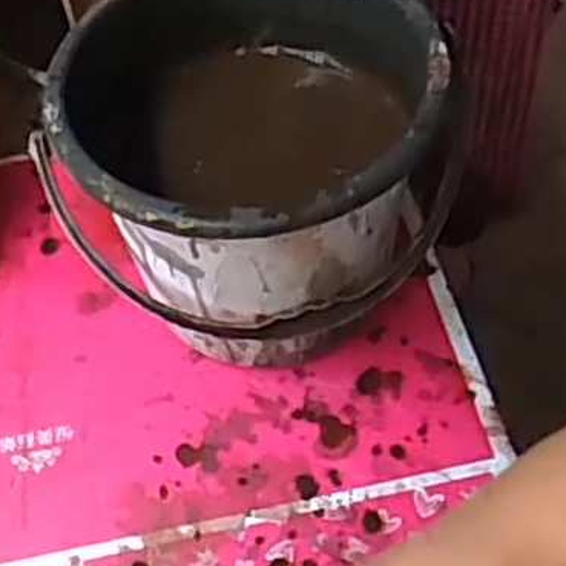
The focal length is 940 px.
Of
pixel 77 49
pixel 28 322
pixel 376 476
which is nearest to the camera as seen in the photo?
pixel 77 49

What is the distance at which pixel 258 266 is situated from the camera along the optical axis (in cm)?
62.1

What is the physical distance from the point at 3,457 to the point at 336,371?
27.2 centimetres

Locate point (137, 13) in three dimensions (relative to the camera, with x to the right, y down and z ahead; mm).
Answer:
(-106, -196, 680)

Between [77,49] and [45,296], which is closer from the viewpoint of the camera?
[77,49]

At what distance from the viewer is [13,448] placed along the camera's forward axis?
2.402 ft

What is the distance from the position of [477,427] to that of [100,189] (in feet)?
1.120

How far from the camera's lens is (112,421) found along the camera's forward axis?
29.35 inches

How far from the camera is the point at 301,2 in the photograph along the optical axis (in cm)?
70.3

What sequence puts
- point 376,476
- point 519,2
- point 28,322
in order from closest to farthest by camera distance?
1. point 376,476
2. point 28,322
3. point 519,2

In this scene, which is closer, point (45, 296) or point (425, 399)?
point (425, 399)

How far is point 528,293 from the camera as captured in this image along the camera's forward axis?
159.3 cm

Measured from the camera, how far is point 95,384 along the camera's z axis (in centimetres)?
76.4

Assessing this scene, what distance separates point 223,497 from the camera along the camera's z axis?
703 mm

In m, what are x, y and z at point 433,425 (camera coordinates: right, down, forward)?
(0.114, 0.109, 0.725)

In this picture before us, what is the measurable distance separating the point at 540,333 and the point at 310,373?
92.0 cm

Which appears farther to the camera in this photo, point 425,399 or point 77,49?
point 425,399

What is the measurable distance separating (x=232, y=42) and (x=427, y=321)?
274 mm

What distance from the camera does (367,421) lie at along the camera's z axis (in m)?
0.731

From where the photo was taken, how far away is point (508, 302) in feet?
5.211

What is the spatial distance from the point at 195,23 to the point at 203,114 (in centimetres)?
8.3

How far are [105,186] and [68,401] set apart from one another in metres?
0.246

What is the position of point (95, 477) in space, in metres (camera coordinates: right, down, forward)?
(-0.144, 0.150, 0.716)
